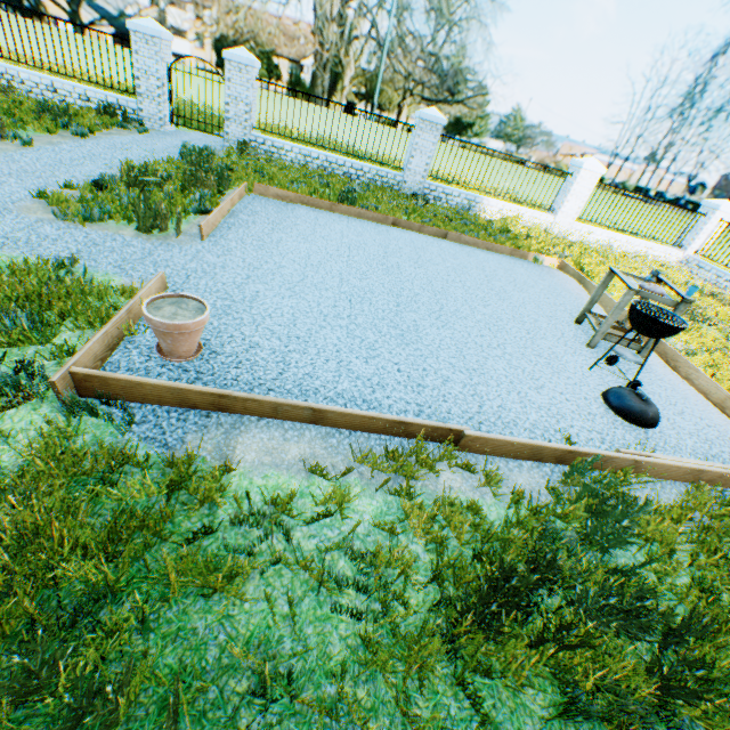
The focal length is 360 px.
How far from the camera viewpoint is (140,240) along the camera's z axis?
5094mm

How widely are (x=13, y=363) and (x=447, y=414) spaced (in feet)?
12.1

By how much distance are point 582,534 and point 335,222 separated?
657 centimetres

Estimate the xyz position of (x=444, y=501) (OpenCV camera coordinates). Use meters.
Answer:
(0.60, 1.04, 2.78)

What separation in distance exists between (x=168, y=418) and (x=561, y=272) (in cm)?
922

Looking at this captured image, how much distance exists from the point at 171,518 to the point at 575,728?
2534 mm

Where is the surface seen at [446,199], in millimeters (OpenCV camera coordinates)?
(2505, -5097, 11211)

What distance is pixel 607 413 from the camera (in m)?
4.16

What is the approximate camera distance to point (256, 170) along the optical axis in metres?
9.47

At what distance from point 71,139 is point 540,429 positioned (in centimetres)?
1085

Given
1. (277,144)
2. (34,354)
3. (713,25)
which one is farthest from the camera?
(713,25)

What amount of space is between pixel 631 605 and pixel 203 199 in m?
7.94

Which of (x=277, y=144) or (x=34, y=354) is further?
(x=277, y=144)

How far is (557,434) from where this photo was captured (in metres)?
3.69

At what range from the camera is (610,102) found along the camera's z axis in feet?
164

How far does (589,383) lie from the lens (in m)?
4.59

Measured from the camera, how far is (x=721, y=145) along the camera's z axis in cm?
4694

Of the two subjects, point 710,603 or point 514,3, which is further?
point 514,3

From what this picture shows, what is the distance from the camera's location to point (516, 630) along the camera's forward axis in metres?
2.19

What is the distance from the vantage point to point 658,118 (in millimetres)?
48812

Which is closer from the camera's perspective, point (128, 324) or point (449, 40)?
point (128, 324)

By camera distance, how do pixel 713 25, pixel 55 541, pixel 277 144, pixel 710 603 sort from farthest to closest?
pixel 713 25
pixel 277 144
pixel 710 603
pixel 55 541

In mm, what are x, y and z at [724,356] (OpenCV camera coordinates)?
(6767, -161, 6863)
